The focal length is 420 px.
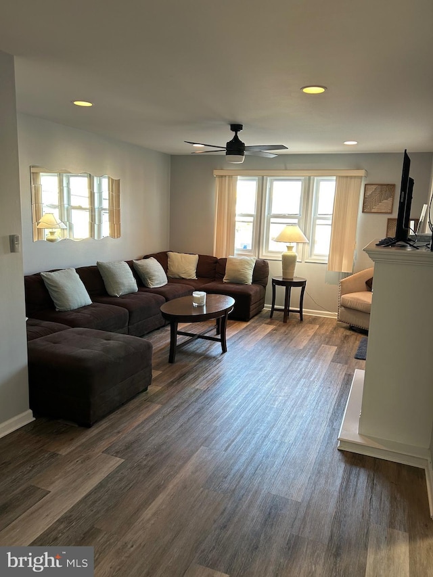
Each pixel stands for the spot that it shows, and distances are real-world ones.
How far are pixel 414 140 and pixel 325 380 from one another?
2.86 metres

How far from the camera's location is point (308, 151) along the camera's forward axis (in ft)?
19.6

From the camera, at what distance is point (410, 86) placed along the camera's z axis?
2.76 m

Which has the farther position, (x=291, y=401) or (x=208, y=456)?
(x=291, y=401)

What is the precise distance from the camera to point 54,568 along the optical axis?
1.82m

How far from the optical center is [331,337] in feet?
17.7

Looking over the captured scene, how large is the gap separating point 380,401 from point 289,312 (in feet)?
12.3

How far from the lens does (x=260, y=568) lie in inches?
72.2

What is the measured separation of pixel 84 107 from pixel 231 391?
285cm

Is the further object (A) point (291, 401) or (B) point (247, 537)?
(A) point (291, 401)

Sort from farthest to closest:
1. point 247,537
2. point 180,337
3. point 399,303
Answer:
point 180,337 → point 399,303 → point 247,537

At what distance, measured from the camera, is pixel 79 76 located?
9.36ft

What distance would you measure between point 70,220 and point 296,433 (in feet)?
11.6

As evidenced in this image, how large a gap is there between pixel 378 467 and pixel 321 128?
3.20 m

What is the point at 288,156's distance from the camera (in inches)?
249

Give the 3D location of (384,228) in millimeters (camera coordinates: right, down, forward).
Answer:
(2369, -848, 5930)

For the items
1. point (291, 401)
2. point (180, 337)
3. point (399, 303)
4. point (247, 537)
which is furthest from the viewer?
point (180, 337)

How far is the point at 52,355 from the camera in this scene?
302 centimetres

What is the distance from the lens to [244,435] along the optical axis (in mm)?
2926

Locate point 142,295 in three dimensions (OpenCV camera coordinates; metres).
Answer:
(-0.92, 0.09, 5.21)

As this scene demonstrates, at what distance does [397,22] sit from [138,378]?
283 centimetres

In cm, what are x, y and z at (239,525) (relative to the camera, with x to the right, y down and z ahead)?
(12, 117, 209)
